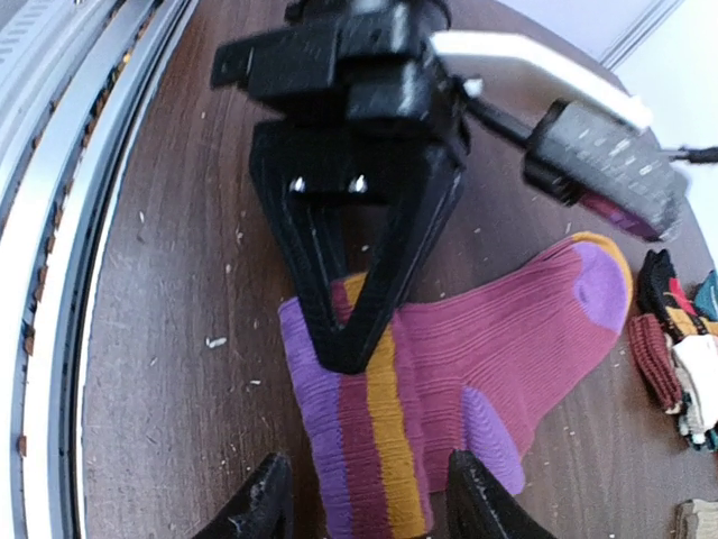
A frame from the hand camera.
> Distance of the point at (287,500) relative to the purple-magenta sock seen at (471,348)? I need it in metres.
0.109 metres or so.
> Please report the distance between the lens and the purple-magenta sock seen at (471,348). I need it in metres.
0.170 metres or so.
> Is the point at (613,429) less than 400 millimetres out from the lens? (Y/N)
Y.
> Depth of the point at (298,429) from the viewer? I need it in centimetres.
Depth: 13.7 centimetres.
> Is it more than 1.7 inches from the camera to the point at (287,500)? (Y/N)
Y.
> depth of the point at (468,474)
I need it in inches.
Roughly 3.1 inches from the viewpoint.
